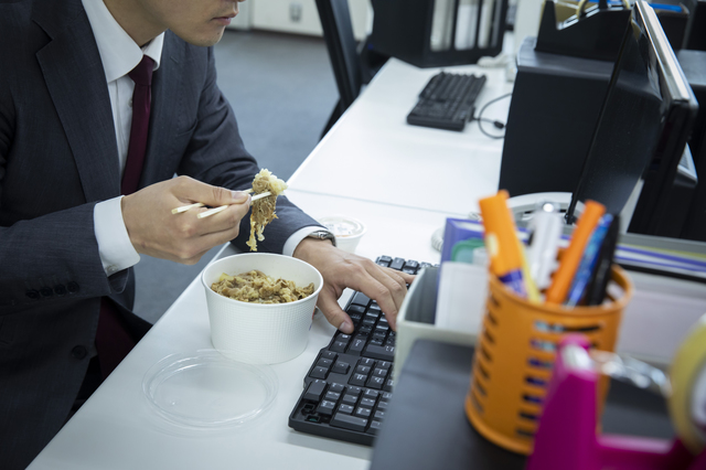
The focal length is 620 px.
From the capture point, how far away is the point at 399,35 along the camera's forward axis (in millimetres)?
2191

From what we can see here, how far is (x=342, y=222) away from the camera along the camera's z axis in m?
1.23

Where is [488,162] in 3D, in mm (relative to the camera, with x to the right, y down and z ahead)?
(359, -192, 1662)

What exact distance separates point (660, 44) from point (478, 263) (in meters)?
0.42

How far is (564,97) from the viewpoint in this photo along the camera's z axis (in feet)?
4.39

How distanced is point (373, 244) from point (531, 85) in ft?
1.63

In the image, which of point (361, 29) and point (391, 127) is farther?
point (361, 29)

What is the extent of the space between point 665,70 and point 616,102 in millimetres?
323

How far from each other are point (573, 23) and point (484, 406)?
1.26 metres

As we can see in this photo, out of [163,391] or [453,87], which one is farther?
[453,87]

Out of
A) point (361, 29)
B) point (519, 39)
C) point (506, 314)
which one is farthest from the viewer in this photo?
point (361, 29)

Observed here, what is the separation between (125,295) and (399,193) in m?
0.65

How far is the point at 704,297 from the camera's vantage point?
1.58 feet

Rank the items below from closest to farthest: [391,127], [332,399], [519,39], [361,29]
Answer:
[332,399] → [391,127] → [519,39] → [361,29]

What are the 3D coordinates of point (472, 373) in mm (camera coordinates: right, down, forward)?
(91, 106, 477)

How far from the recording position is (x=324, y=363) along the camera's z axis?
32.3 inches

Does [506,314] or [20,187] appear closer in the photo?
[506,314]

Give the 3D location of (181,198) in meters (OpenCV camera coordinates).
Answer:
(-0.23, -0.05, 0.85)

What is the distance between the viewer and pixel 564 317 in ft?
1.23

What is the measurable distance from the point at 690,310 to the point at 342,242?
0.72 metres

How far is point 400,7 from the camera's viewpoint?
2154mm

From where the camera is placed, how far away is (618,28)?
4.68ft

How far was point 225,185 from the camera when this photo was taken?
1313 millimetres
